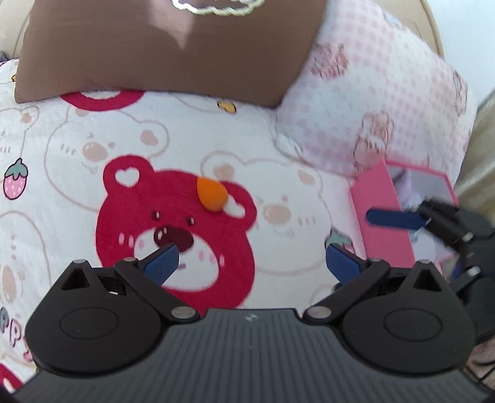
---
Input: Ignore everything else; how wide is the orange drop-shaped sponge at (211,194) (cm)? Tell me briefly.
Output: Maybe 4.4 centimetres.
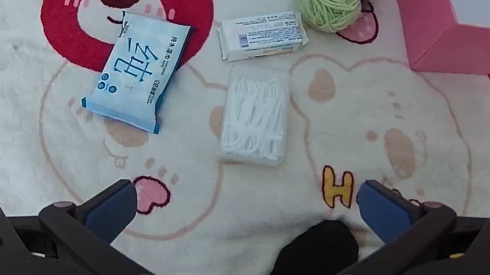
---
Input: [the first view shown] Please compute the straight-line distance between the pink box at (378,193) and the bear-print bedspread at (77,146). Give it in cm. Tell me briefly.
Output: Approximately 51.6 centimetres.
